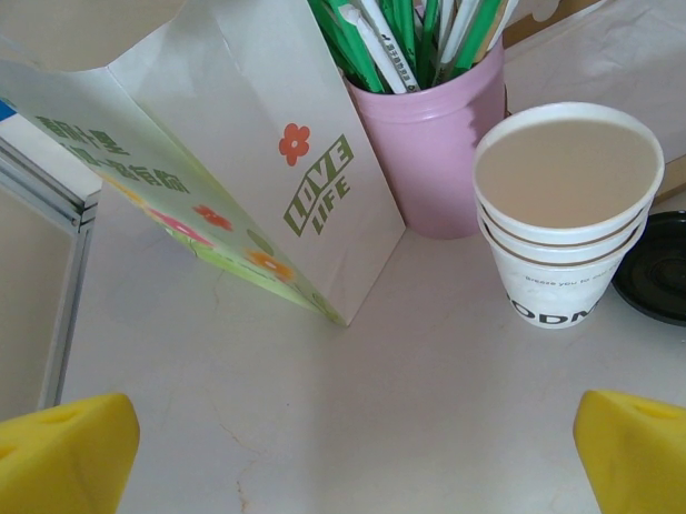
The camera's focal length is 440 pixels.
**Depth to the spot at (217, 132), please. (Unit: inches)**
About 8.4 in

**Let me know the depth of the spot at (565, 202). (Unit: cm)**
About 21.1 cm

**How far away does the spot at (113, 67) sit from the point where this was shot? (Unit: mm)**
About 165 mm

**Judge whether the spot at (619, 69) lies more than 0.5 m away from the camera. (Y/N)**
N

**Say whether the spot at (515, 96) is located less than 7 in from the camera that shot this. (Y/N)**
N

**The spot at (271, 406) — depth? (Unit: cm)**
About 35.9 cm

